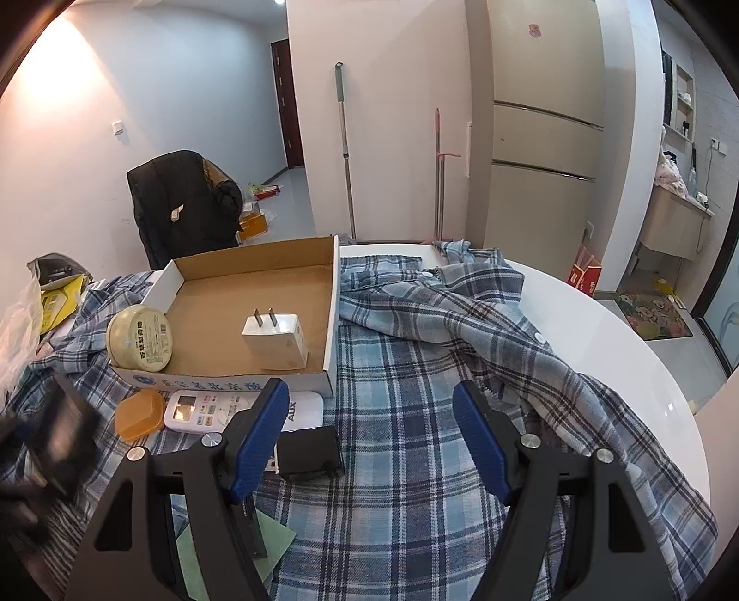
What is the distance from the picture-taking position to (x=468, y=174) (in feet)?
4.555

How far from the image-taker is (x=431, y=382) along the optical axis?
8.77 inches

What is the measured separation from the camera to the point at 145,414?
0.179 metres

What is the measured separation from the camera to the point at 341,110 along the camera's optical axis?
4.047 feet

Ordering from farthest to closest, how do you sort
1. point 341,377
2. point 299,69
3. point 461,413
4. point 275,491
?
point 299,69 > point 341,377 > point 275,491 > point 461,413

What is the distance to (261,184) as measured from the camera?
3.230 metres

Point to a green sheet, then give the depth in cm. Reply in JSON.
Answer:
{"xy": [273, 539], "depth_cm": 13.0}

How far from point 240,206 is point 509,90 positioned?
4.486 ft

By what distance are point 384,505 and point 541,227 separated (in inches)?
50.40

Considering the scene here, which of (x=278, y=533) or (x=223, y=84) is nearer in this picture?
(x=278, y=533)

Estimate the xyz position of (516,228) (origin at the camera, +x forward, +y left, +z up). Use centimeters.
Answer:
(109.0, -64.9, 35.3)

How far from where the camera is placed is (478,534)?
0.415ft

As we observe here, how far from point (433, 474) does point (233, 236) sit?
162.1cm

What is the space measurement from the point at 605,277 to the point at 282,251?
5.631 feet

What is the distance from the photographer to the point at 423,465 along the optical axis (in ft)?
0.559

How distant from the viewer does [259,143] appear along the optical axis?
9.889ft

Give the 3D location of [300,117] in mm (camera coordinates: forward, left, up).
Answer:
(1284, 377, 1062)

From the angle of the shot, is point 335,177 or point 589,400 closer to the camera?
point 589,400
